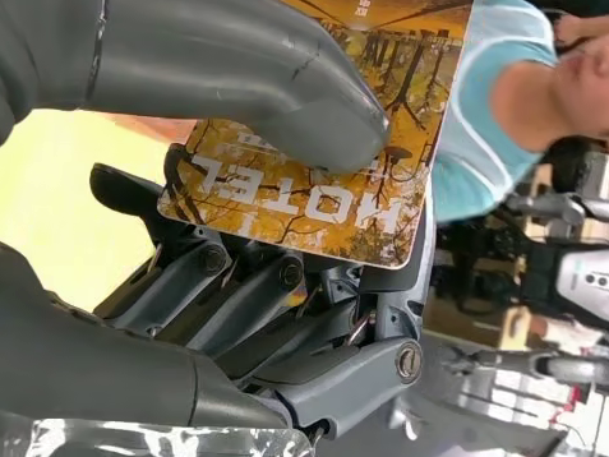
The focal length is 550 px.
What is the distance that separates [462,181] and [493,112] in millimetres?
116

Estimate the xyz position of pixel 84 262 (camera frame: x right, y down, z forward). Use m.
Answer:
(-0.209, 0.033, 0.557)

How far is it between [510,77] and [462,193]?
19.4 centimetres

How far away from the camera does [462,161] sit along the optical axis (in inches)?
32.51

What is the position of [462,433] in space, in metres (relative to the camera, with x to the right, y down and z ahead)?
(0.991, 1.281, 3.324)

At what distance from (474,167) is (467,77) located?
14.3cm

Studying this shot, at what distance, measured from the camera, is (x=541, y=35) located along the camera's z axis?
2.780 feet

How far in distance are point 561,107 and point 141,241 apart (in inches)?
23.19

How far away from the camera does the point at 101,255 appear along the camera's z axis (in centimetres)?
57.0

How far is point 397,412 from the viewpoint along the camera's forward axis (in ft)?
11.995

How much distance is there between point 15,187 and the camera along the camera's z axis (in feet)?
1.607

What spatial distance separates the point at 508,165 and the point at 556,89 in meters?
0.134

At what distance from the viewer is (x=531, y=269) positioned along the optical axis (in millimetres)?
2025

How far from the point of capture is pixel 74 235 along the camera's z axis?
1.782 ft

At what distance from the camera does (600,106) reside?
690 millimetres

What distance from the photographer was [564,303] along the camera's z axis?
6.315 feet

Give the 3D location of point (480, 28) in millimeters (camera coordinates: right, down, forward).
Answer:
(283, -321, 854)

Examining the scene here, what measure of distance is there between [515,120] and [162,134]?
515 mm
